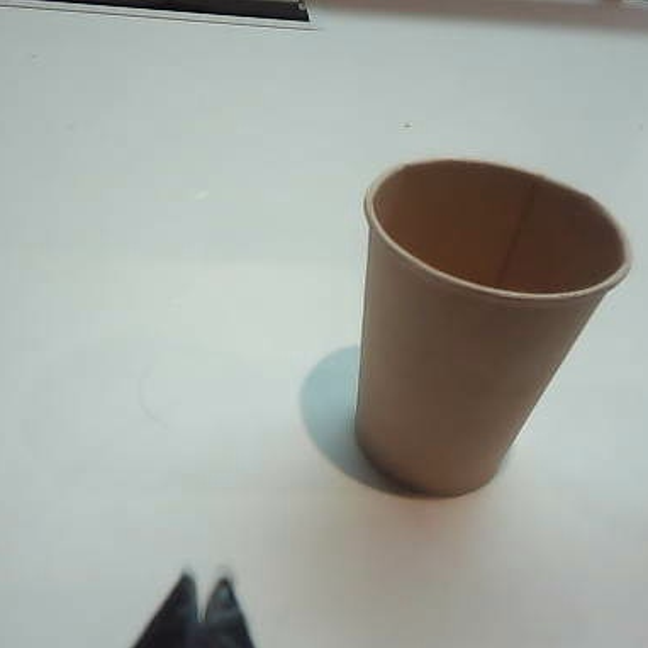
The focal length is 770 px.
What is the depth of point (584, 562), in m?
0.247
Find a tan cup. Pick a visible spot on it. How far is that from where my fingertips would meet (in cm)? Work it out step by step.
Where the fingertips would meet: pixel (202, 607), depth: about 9.5 cm
Tan cup: pixel (494, 262), depth: about 26.2 cm
Forward = object depth - fingertip depth = 26.2 - 9.5 = 16.7 cm
Right of the fingertips: about 8.3 cm
Down from the fingertips: about -5.0 cm
Distance = sqrt(forward^2 + right^2 + down^2) = sqrt(16.7^2 + 8.3^2 + (-5.0)^2) = 19.3 cm
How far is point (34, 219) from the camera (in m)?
0.372
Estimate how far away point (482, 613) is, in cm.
23.0
